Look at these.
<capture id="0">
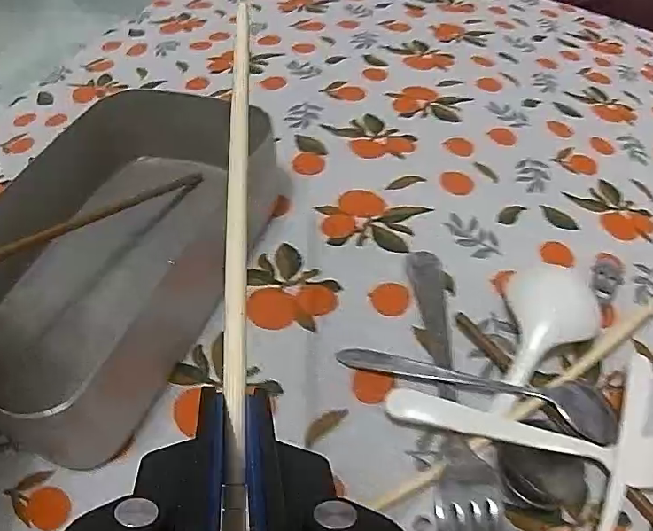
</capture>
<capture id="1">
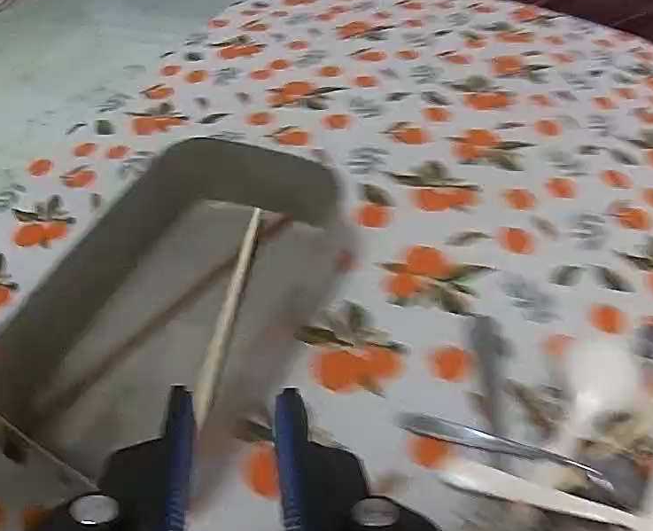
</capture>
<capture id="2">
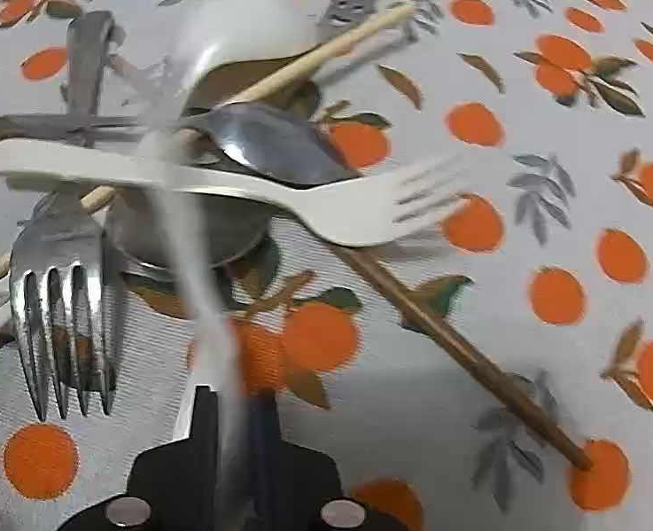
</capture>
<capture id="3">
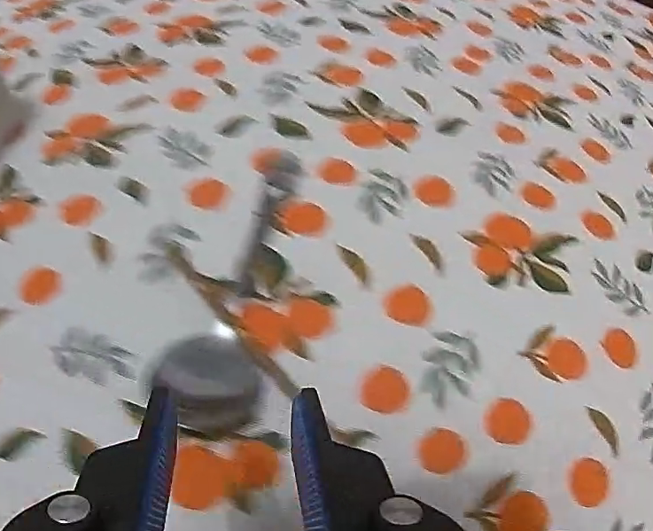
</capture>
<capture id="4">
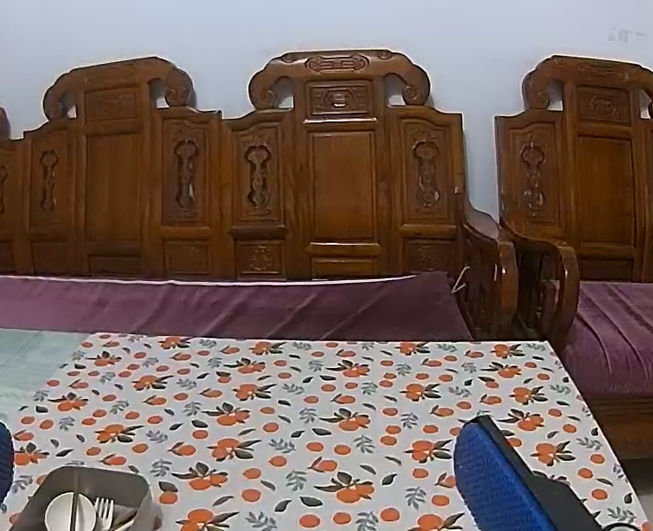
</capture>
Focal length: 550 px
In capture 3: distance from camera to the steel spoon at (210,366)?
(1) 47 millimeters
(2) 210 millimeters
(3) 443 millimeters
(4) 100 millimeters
(2)
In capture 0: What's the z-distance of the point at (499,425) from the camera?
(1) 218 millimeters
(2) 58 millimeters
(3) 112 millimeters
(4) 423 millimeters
(1)
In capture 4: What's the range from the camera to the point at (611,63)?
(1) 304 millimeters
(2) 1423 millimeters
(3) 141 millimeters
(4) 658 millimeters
(2)
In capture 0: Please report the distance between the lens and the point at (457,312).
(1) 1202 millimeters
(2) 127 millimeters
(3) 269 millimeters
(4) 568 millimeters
(3)
